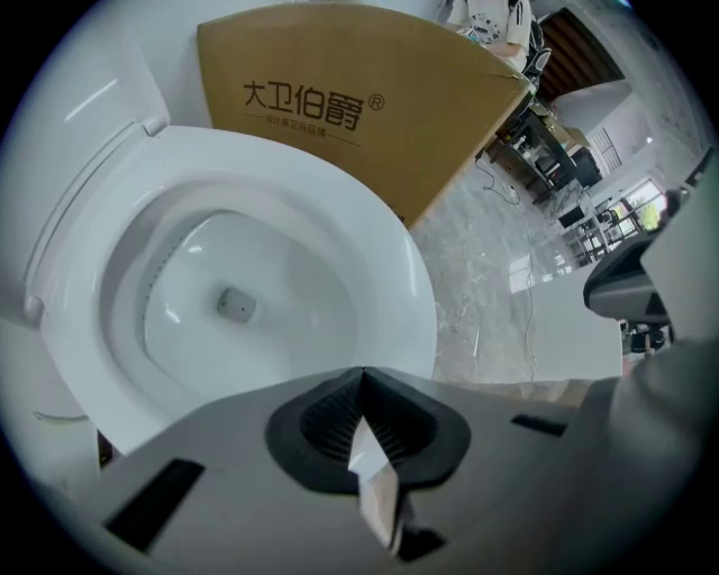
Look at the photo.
* **range the bowl near (236, 297) to the surface at (453, 238) (centimeters):** 94
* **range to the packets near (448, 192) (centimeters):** Not visible.
